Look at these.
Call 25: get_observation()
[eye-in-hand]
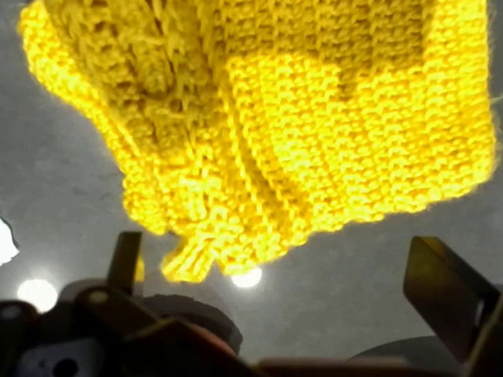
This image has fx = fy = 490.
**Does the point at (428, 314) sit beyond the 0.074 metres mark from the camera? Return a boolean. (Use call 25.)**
True

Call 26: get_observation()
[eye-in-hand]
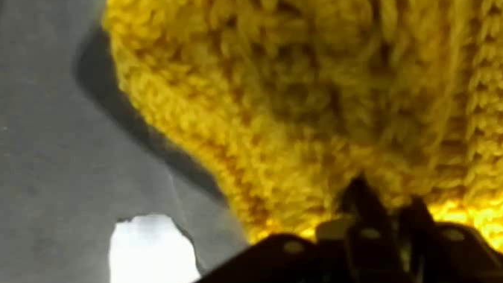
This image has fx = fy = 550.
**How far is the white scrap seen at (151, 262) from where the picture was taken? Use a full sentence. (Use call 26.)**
The estimated depth of the white scrap seen at (151, 262) from the camera is 0.207 metres.

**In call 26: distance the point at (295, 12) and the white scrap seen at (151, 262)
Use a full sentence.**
The distance from the point at (295, 12) to the white scrap seen at (151, 262) is 0.113 metres.

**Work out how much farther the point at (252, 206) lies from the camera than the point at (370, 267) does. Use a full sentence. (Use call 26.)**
Seen from the camera, the point at (252, 206) lies further off than the point at (370, 267) by about 0.052 metres.

